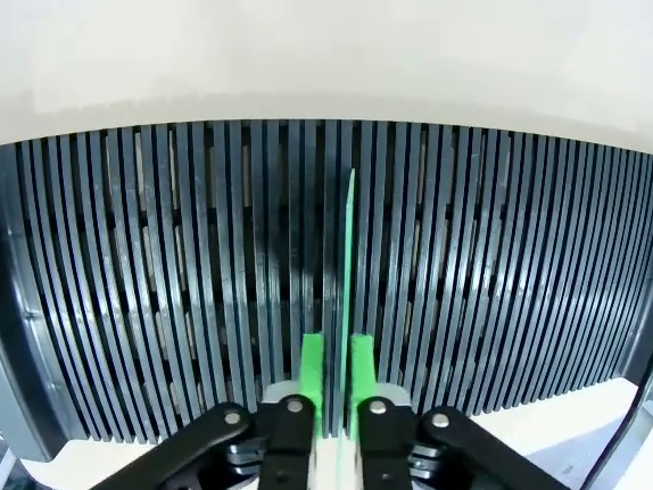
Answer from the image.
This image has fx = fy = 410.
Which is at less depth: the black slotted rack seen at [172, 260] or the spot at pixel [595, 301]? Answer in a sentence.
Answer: That would be the black slotted rack seen at [172, 260].
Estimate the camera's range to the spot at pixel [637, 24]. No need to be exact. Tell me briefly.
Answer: Around 19 cm.
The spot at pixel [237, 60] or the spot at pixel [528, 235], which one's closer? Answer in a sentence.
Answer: The closer one is the spot at pixel [237, 60].
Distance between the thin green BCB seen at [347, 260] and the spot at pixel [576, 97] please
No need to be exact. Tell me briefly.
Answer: About 18 cm apart.
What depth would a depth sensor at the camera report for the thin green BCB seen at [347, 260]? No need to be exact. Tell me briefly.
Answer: Maybe 17 cm.
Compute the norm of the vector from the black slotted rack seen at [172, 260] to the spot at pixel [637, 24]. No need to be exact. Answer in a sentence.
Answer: I'd say 33 cm.
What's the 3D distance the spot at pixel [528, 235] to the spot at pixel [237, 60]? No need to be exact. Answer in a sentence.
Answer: That's roughly 17 cm.
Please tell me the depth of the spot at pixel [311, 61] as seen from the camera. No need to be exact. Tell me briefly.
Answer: Close to 18 cm.
